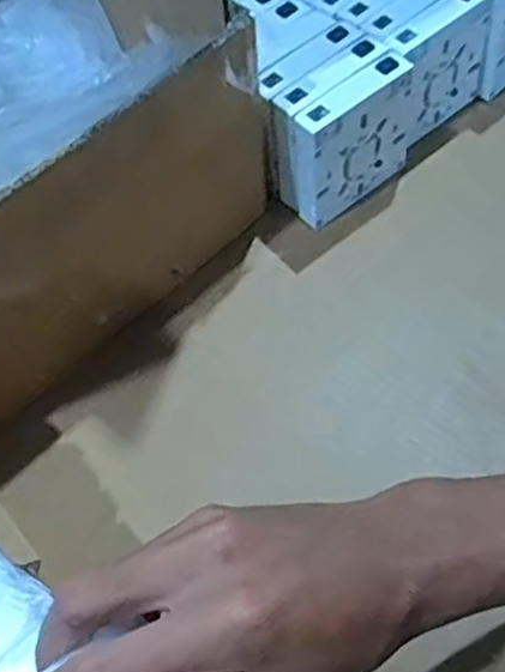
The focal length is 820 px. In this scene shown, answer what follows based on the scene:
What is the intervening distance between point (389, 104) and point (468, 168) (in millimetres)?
90

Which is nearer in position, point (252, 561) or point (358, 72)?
point (252, 561)

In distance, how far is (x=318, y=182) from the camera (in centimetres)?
53.8

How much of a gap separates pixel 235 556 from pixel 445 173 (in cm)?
39.8

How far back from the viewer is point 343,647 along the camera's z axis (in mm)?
262

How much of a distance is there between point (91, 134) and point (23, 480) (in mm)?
207

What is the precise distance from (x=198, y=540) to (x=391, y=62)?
1.211 feet

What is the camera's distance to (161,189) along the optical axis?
486 millimetres

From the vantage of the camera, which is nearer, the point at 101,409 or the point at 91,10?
the point at 101,409

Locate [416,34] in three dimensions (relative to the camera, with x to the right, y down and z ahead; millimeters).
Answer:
(105, -192, 540)

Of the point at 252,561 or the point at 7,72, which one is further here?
the point at 7,72

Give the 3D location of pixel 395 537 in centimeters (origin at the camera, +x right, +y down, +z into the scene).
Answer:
(5.2, 7.3, 29.1)

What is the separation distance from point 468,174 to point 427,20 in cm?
10.4

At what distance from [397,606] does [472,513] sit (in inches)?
2.09

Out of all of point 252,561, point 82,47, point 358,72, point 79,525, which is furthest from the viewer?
point 82,47

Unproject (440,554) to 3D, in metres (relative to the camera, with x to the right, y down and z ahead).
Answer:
(0.069, 0.079, 0.292)

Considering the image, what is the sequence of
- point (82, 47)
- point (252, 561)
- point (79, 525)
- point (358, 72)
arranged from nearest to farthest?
point (252, 561), point (79, 525), point (358, 72), point (82, 47)

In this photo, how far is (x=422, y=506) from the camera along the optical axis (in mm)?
305

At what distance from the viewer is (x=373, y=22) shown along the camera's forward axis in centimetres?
54.8

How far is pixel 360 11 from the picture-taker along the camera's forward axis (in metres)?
0.557

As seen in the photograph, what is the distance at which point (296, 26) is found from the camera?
21.64 inches

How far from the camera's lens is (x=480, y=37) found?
0.574 m

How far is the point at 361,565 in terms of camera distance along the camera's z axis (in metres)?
0.277
